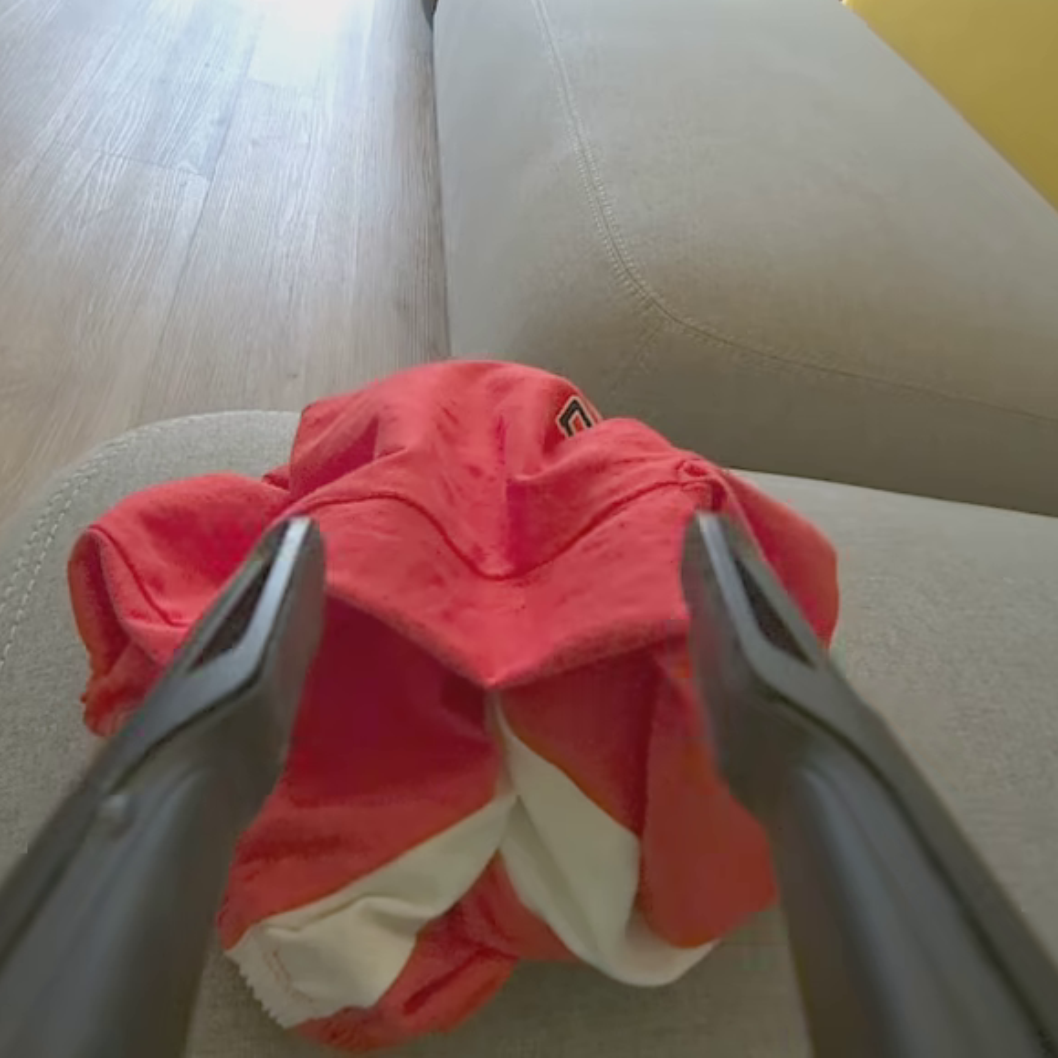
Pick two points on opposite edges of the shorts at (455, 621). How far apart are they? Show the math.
Physical size ≈ 14.2 cm
Endpoints: (400, 374), (532, 958)
Apparent size = √((532 - 400)² + (958 - 374)²) = 599 px
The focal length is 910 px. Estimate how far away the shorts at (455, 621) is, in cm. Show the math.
Depth = focal length × physical size / apparent size = 910 × 14.2 / 599 = 21.6 cm
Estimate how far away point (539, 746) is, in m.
0.190
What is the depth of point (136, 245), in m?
1.006
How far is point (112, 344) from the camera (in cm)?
88.6
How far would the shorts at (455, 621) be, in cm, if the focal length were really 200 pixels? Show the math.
Depth = focal length × physical size / apparent size = 200 × 14.2 / 599 = 4.7 cm
